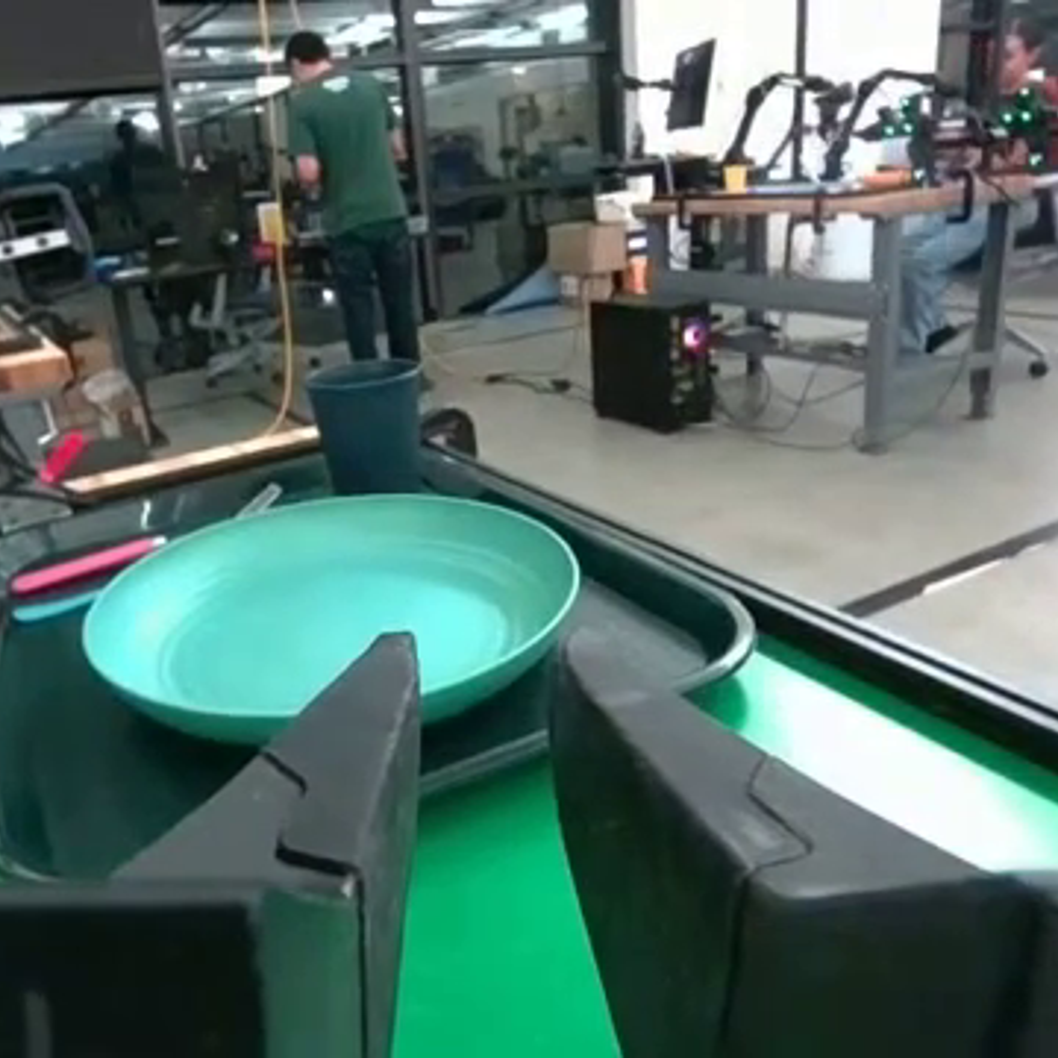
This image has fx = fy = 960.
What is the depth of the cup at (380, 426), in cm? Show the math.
Physical size ≈ 7.0 cm
Edges: (315, 426), (418, 426)
Apparent size = 418 − 315 = 103 px
Depth = focal length × physical size / apparent size = 960 × 7.0 / 103 = 65.2 cm
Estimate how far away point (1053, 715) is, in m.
0.361
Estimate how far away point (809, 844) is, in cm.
6.0
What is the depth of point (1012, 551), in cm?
250.0
